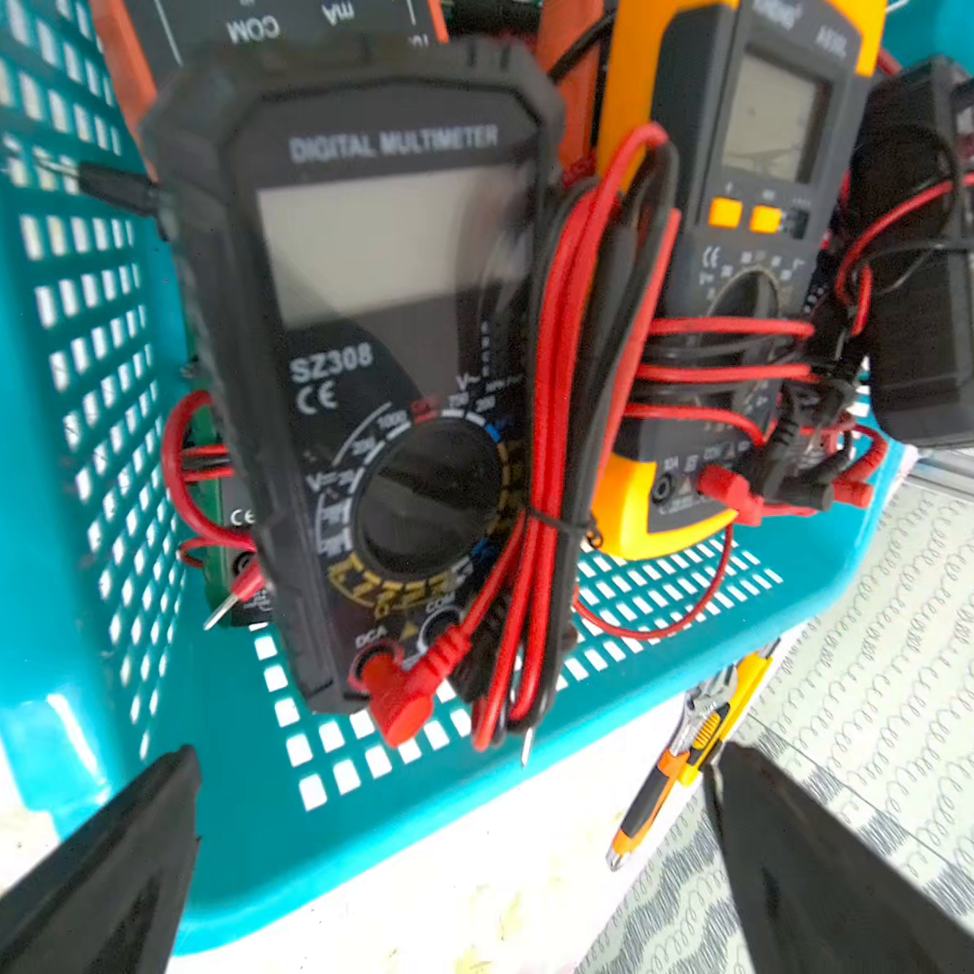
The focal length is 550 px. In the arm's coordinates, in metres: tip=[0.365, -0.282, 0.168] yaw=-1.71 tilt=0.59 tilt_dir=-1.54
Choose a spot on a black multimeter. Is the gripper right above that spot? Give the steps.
Black multimeter: pixel (353, 164)
Spot straight below the gripper: (413, 719)
Gap right in the picture ≈ -0.002 m
Gap up in the picture ≈ 0.093 m
Picture right, in the arm's axes = (cos(yaw), sin(yaw)) = (cos(-1.71), sin(-1.71)) = (-0.139, -0.990)
Picture up, in the arm's axes = (-sin(yaw), cos(yaw)) = (0.990, -0.139)
Move = gap right * picture right + gap up * picture up = -0.002 * (-0.139, -0.990) + 0.093 * (0.990, -0.139) = (0.092, -0.011) m
New position = tip + move = (0.365, -0.282) + (0.092, -0.011) = (0.457, -0.293) m
Length of the move = sqrt(0.092^2 + (-0.011)^2) = 0.093 m
Lined up (within 0.02 m)? 0.093 >= 0.02, so no
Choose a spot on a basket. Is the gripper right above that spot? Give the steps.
Basket: pixel (18, 292)
Spot straight below the gripper: (413, 719)
Gap right in the picture ≈ -0.046 m
Gap up in the picture ≈ 0.076 m
Picture right, in the arm's axes = (cos(yaw), sin(yaw)) = (cos(-1.71), sin(-1.71)) = (-0.139, -0.990)
Picture up, in the arm's axes = (-sin(yaw), cos(yaw)) = (0.990, -0.139)
Move = gap right * picture right + gap up * picture up = -0.046 * (-0.139, -0.990) + 0.076 * (0.990, -0.139) = (0.082, 0.035) m
New position = tip + move = (0.365, -0.282) + (0.082, 0.035) = (0.447, -0.247) m
Length of the move = sqrt(0.082^2 + 0.035^2) = 0.089 m
Lined up (within 0.02 m)? 0.089 >= 0.02, so no
